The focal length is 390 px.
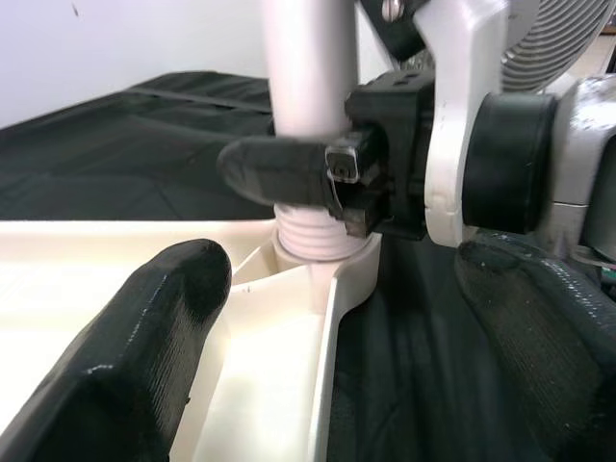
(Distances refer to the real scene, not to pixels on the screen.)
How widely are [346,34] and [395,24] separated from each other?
0.027 m

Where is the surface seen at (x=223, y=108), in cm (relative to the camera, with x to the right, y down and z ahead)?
(-10.9, -15.2, 49.2)

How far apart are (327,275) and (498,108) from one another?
100mm

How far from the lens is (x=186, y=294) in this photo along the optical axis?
0.246ft

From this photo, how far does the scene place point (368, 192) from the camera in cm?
13.9

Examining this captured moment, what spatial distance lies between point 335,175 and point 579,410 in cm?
9.3

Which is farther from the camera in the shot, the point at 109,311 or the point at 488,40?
the point at 488,40

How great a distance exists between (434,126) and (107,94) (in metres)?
0.593

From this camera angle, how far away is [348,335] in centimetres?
18.8

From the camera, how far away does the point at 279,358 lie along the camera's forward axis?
17.0cm

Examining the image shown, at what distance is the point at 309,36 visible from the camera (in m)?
0.142

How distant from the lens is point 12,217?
316mm

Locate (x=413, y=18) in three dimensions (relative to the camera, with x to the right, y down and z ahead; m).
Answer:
(0.031, -0.063, 0.115)

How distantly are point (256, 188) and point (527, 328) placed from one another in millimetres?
121

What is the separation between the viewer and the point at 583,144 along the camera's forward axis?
10.3 cm

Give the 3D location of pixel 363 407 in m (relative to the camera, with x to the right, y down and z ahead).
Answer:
(0.022, 0.073, 0.159)

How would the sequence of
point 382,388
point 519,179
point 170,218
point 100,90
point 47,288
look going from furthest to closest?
point 100,90 → point 170,218 → point 47,288 → point 382,388 → point 519,179

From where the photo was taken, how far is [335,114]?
0.498 feet

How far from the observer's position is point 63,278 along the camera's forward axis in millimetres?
232

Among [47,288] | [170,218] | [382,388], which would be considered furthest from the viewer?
[170,218]

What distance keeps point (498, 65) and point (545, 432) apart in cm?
10.7

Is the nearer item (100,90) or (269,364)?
(269,364)
